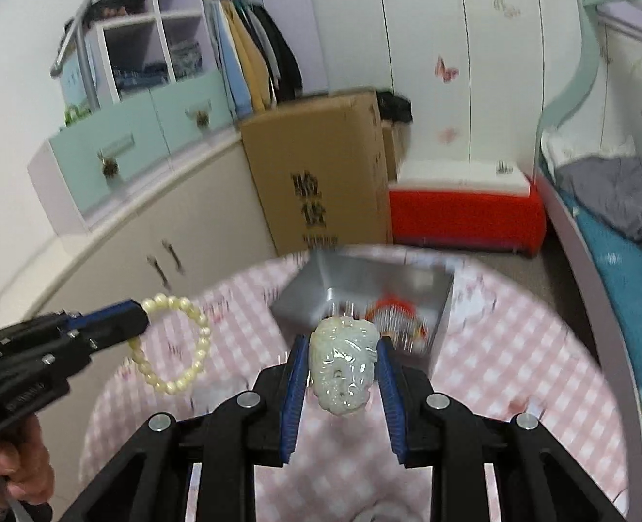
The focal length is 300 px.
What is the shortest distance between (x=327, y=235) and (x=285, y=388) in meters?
1.064

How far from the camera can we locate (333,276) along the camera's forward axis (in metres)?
0.327

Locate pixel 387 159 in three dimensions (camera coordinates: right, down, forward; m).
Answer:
(0.284, -0.443, 1.233)

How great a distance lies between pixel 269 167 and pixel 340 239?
1.246 ft

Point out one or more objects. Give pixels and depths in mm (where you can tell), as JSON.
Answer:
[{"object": "pale green carved jade pendant", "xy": [342, 367], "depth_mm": 117}, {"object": "ring", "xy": [174, 343]}]

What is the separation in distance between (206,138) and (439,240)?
1.126m

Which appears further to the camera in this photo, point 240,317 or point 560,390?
point 240,317

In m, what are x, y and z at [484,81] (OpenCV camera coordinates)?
(0.771, -0.885, 1.100)

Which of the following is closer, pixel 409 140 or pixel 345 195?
pixel 345 195

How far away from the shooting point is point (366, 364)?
118 millimetres

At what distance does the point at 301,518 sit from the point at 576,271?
3.622 ft

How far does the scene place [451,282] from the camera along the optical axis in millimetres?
234

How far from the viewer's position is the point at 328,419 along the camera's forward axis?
0.751ft

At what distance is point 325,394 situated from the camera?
0.112 metres

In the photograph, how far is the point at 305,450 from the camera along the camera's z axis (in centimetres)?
20.9

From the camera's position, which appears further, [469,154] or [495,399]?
[469,154]

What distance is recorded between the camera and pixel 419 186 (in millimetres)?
1277

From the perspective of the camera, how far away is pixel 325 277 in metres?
0.330
